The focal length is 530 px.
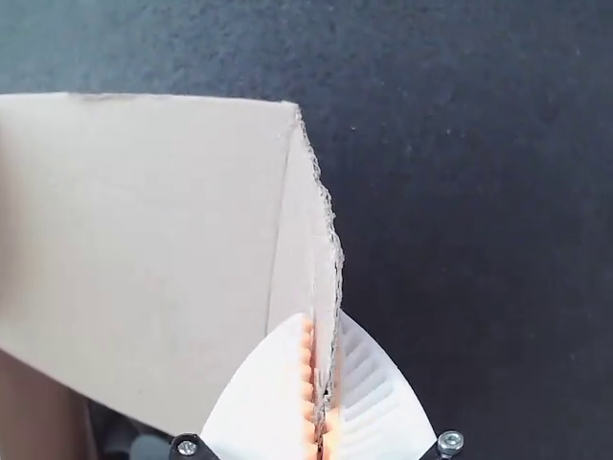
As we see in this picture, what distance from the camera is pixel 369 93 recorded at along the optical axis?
0.820 ft

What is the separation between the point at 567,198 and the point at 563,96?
0.051 metres

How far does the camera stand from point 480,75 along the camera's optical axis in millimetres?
233

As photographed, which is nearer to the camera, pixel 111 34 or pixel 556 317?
pixel 556 317

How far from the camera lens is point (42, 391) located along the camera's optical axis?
271 mm

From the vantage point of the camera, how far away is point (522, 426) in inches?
9.07

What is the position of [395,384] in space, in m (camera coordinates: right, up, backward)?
(0.019, -0.034, -0.121)

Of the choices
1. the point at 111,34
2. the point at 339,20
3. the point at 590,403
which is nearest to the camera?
the point at 590,403

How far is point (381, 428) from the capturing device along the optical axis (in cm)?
10.9

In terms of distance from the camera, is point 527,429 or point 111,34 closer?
point 527,429

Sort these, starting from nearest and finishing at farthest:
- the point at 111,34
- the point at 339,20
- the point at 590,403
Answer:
1. the point at 590,403
2. the point at 339,20
3. the point at 111,34

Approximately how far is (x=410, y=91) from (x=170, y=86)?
0.446 ft

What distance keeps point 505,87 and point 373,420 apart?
18.2 cm

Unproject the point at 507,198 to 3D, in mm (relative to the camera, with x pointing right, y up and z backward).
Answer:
(90, 20, -232)

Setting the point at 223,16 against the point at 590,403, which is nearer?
the point at 590,403

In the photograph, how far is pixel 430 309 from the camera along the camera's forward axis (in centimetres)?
24.4

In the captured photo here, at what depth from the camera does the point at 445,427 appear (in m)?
0.242

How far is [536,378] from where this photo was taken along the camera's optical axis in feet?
0.750

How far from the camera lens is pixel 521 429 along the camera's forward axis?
0.757 feet

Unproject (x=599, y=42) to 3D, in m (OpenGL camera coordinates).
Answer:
(0.146, 0.102, -0.212)

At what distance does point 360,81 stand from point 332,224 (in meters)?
0.072

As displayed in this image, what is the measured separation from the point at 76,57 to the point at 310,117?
0.180m

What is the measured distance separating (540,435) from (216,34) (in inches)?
10.95
